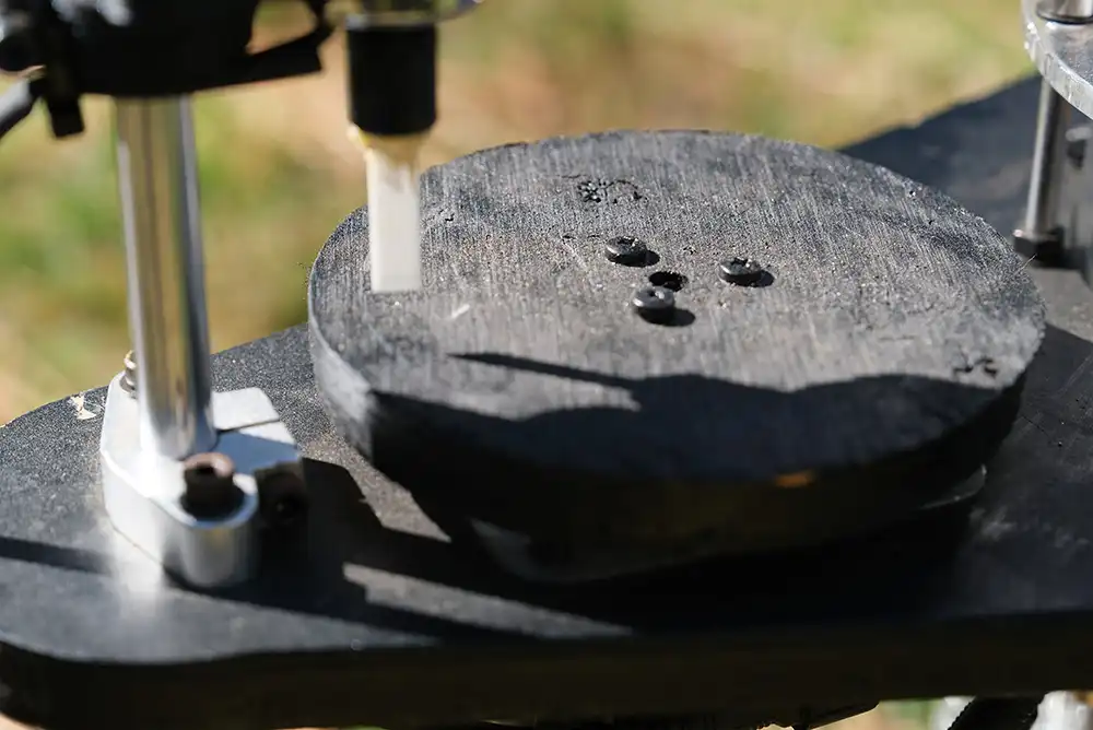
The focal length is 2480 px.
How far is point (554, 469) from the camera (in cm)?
40.9
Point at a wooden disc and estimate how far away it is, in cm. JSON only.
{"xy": [703, 384], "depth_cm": 43.2}
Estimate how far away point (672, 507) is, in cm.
41.1
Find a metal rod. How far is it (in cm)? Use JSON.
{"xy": [164, 274], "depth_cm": 42.5}
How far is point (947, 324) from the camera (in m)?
0.450
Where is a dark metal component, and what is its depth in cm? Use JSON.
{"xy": [391, 78], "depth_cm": 40.6}
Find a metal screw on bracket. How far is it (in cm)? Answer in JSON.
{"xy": [210, 486], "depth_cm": 42.1}
